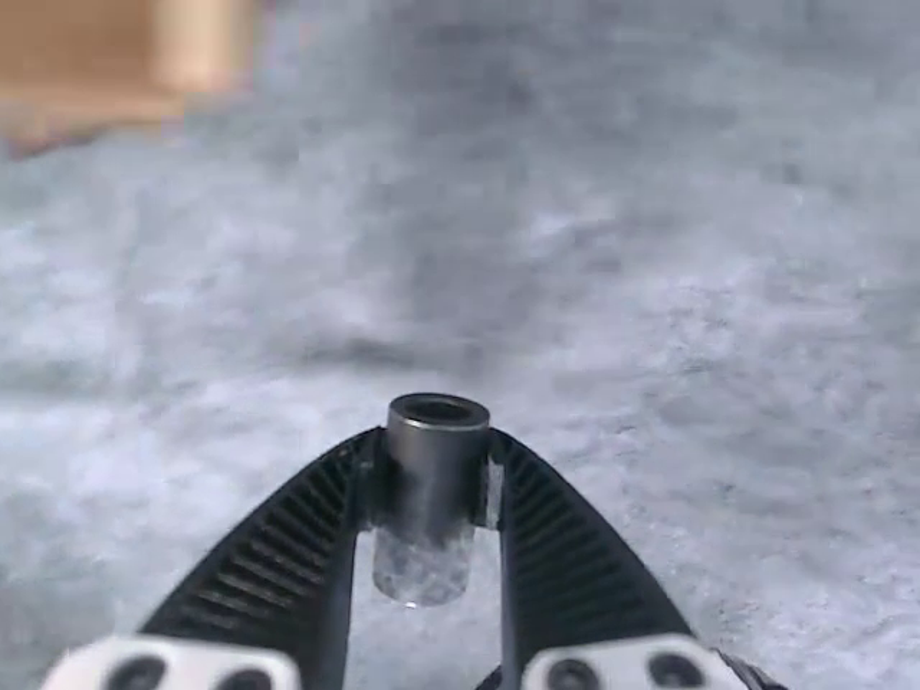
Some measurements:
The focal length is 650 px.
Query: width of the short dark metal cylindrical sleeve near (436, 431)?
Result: Probably around 0.7 inches.
